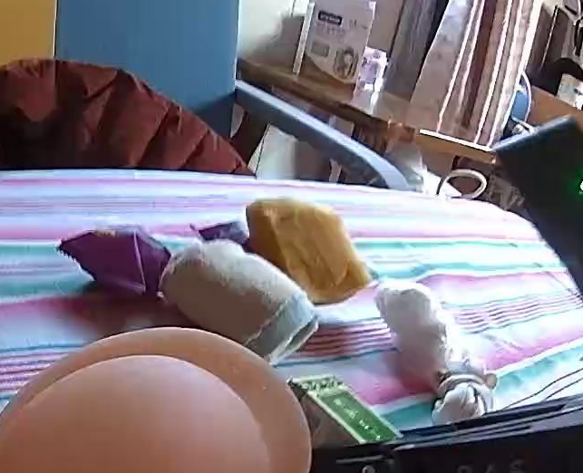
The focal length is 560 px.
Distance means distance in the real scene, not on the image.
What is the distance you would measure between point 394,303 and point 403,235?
8.99 inches

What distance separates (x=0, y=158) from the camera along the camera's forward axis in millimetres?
557

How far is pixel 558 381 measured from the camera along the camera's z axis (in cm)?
39.2

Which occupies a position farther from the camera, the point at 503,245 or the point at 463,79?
the point at 463,79

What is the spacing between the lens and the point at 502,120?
1811 mm

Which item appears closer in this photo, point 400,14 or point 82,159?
point 82,159

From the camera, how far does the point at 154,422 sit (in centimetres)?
8.8

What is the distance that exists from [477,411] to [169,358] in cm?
22.2

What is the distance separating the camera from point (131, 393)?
92 mm

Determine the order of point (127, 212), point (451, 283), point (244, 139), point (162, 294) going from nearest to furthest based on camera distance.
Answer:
point (162, 294) → point (127, 212) → point (451, 283) → point (244, 139)

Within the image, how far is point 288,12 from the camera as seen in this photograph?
148.4 centimetres

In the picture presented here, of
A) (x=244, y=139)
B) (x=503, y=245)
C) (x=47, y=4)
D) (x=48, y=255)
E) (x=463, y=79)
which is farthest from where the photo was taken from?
(x=463, y=79)

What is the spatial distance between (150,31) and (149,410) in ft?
3.253

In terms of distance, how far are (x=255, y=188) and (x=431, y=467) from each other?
0.416 m

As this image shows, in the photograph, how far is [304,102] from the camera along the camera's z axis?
4.231 feet

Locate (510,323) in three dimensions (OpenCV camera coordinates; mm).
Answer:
(194, 64, 458)

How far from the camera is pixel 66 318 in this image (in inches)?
10.12

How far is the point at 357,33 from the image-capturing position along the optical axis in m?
1.312

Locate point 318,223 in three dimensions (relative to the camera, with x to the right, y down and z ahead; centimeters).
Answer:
(1.7, -0.8, 33.7)

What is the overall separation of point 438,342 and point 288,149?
143.7 centimetres

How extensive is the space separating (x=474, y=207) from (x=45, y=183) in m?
0.601

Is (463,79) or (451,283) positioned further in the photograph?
(463,79)

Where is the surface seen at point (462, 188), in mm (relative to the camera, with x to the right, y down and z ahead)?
(418, -125, 1304)
